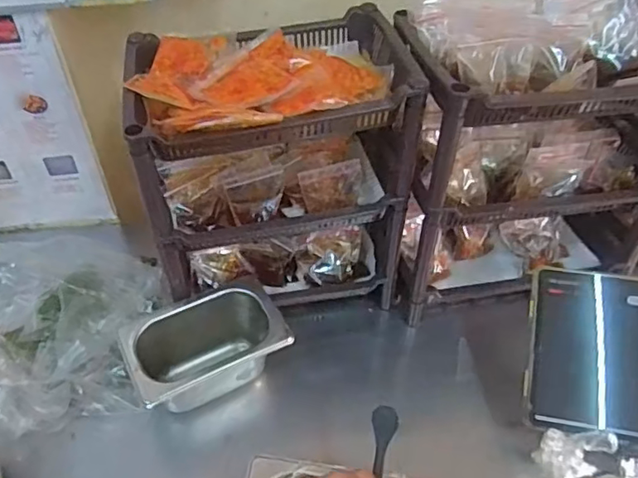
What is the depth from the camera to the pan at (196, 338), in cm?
65.6
